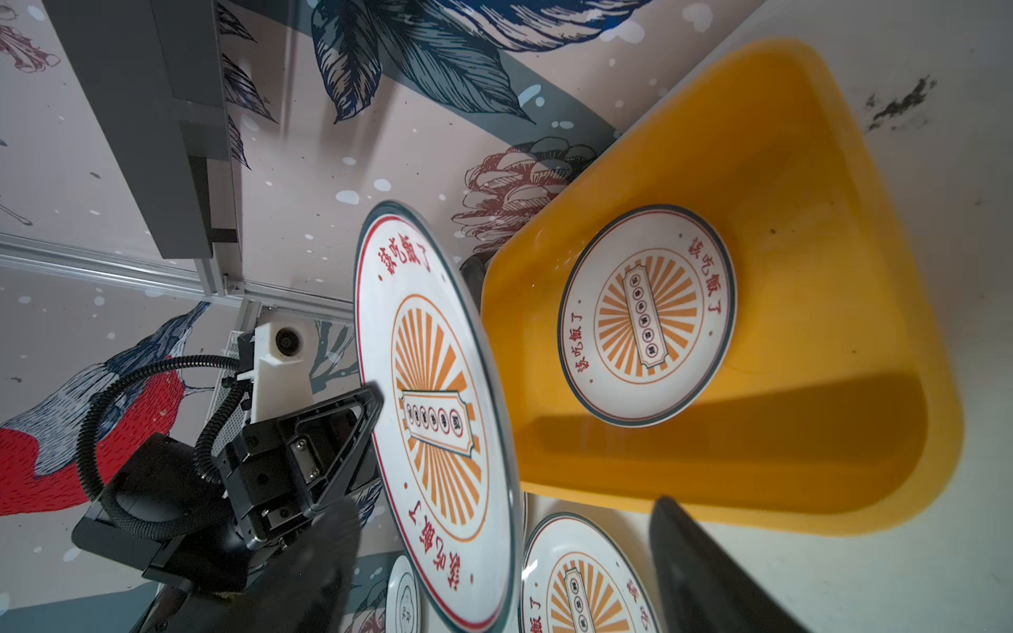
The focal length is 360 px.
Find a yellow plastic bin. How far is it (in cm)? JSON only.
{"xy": [818, 438], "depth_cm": 20.3}
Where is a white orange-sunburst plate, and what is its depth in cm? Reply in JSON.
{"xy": [441, 436], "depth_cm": 16.8}
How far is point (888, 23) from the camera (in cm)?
21.1
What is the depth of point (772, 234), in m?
0.241
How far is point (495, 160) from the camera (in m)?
0.454
